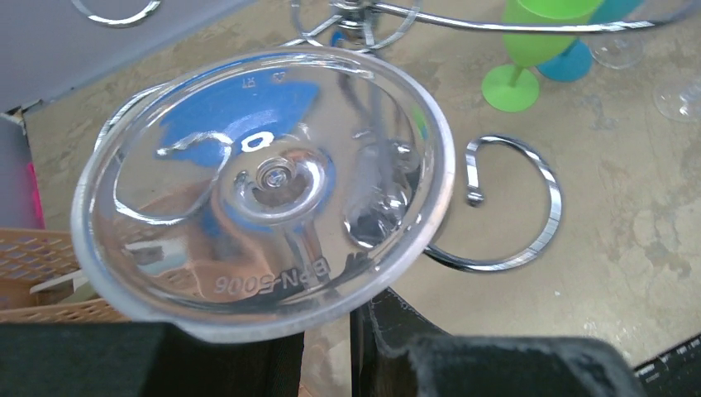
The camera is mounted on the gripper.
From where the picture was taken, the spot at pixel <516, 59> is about 39.7 cm away.
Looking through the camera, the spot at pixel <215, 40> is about 57.6 cm away.
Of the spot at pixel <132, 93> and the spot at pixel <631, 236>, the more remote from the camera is the spot at pixel <132, 93>.
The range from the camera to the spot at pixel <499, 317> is 40.1 cm.
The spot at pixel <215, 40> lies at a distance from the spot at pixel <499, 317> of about 58.3 cm.
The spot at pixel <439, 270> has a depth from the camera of 42.5 cm.
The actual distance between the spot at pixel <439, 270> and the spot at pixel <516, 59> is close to 25.7 cm.
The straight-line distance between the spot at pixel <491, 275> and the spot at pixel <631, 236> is 16.7 cm.
